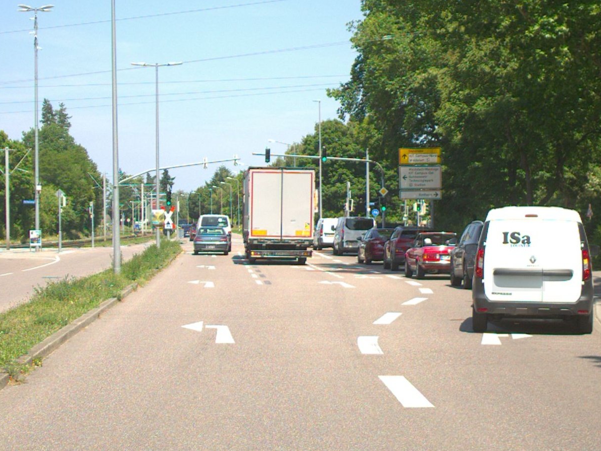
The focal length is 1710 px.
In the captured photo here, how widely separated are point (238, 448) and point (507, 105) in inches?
2323

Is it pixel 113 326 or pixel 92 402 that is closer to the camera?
pixel 92 402

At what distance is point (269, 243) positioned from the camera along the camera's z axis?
6563 centimetres

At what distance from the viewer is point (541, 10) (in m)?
54.8

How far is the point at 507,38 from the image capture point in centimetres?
5693

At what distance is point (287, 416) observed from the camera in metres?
13.8

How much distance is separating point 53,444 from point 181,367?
6551 millimetres

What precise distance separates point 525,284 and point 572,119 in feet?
117

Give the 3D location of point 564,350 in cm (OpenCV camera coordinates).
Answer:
(326, 154, 2119)

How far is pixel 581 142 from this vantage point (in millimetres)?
69181

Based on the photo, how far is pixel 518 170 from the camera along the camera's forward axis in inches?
2991

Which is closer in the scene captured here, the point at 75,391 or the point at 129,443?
the point at 129,443

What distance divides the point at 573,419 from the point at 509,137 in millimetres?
60775

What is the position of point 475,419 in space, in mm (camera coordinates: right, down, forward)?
(1410, 1554, 13786)

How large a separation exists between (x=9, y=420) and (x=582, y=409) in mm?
4966

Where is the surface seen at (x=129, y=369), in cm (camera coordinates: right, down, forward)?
(-182, 152, 1815)

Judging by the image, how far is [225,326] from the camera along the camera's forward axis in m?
25.7

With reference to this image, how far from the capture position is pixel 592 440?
1262 cm

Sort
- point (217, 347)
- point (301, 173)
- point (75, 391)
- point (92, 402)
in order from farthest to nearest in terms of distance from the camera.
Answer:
1. point (301, 173)
2. point (217, 347)
3. point (75, 391)
4. point (92, 402)

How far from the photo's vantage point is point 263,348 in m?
21.3

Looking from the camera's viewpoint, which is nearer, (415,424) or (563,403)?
(415,424)

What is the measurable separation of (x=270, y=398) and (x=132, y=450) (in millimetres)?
3605

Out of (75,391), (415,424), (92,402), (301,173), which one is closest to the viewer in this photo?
(415,424)
